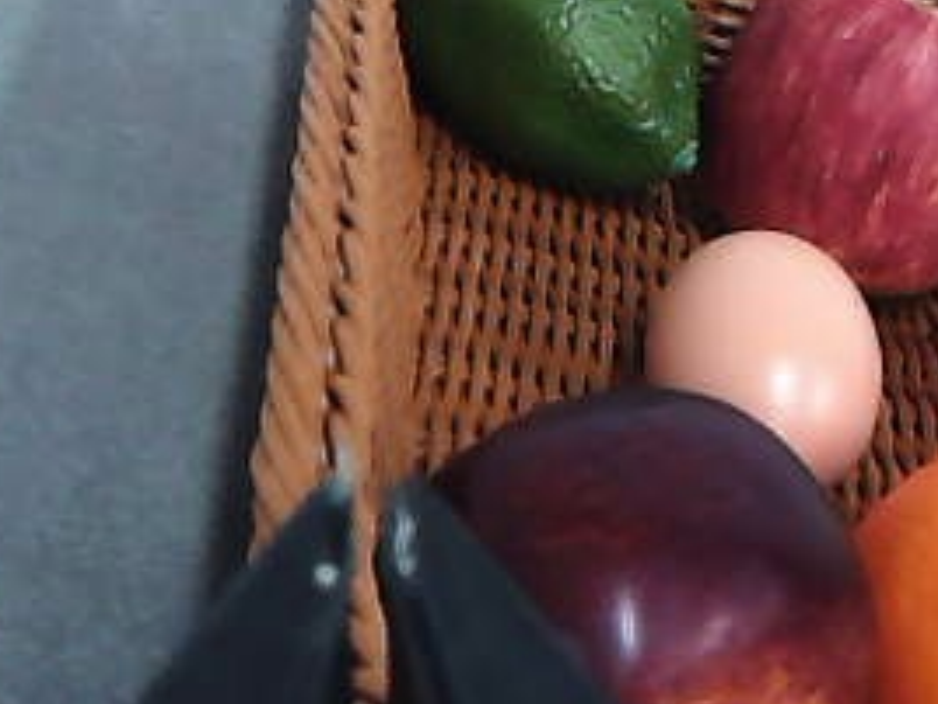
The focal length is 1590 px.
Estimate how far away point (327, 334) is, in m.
0.23
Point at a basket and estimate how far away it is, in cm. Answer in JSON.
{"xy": [460, 292], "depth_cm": 33.5}
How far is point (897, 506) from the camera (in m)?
0.25
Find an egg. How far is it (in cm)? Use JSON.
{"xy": [764, 327], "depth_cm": 29.1}
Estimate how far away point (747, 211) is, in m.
0.36
